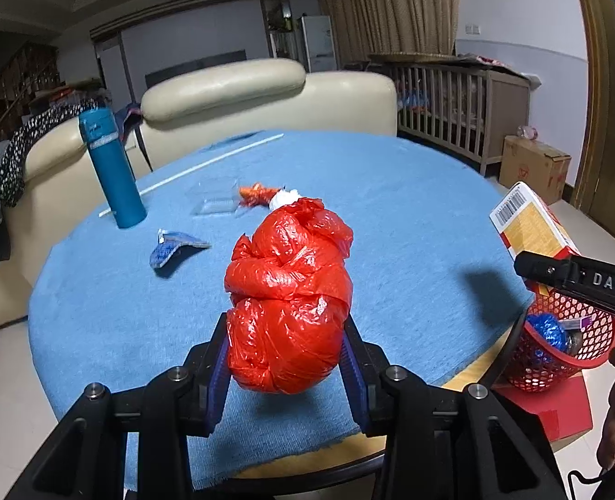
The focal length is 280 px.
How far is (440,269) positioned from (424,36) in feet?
10.500

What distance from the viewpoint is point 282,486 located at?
0.133 m

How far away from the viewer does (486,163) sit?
1.685 metres

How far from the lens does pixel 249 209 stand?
434 millimetres

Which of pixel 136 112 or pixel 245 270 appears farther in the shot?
pixel 136 112

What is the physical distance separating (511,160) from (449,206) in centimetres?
184.8

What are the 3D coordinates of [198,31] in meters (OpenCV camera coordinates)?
(-1.617, -3.452, 3.228)

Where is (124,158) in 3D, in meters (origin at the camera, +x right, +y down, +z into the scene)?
(-0.312, -0.159, 0.396)

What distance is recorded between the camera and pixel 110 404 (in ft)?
0.188

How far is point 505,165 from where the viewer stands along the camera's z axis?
1.667m

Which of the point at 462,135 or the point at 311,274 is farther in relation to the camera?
the point at 462,135

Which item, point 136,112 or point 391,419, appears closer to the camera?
point 391,419

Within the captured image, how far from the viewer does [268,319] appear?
0.096m

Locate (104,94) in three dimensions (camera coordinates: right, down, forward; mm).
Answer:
(-2933, -2308, 2905)

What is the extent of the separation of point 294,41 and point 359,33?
1301 millimetres

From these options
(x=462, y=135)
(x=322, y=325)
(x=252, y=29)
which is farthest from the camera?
(x=252, y=29)

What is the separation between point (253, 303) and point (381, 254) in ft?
0.793

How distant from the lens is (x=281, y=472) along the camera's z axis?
0.143 metres

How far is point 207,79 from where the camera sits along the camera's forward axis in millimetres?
682

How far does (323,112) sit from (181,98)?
0.454 m

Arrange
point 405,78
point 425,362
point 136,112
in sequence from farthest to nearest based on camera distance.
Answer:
point 405,78 > point 136,112 > point 425,362

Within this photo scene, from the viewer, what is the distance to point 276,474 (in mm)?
141

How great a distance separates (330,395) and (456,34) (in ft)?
10.279
